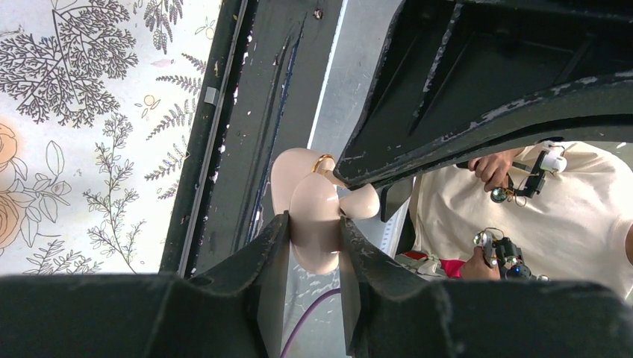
Where along the depth axis is the point at (x=417, y=77), counting from the camera? In centimetres, please. Answer in JSON.
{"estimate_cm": 12.6}

Compute the depth of the point at (x=81, y=63) in camera coordinates. In centimetres, please. Answer in JSON.
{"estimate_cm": 18.8}

From the camera, how far is the point at (x=269, y=215)? In centimetres, please. Answer in JSON.
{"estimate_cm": 34.8}

Give an estimate of the distance between the point at (x=260, y=168) and the point at (x=81, y=63). In centimetres, please. Answer in JSON.
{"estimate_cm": 17.5}

Give the depth of the point at (x=260, y=168) relative to the camera. In centimetres, please. Answer in JSON.
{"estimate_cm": 33.2}

Depth estimate for the point at (x=226, y=271), please. In centimetres, please. Answer in JSON.
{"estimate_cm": 8.2}

